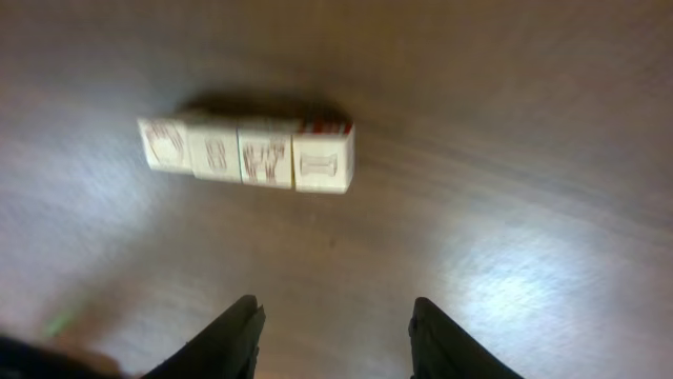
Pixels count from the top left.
**Question:** How far are you from the block seen at column 162, row 131? Measure from the fingertips. In cm, please.
**Answer:** About 14.9 centimeters.

**Question:** Homework: in the wrist camera image, how far above or below the gripper axis is the pale wooden cube seen at column 213, row 141 in cm?
**Answer:** Around 1.7 centimeters up, I think.

**Question:** Please report the left/right offset of the pale wooden cube seen at column 213, row 141 from the gripper. In cm, please.
**Answer:** About 6.6 centimeters left.

**Question:** distance from camera to the pale wooden cube seen at column 213, row 141 in cm?
**Answer:** About 18.6 centimeters from the camera.

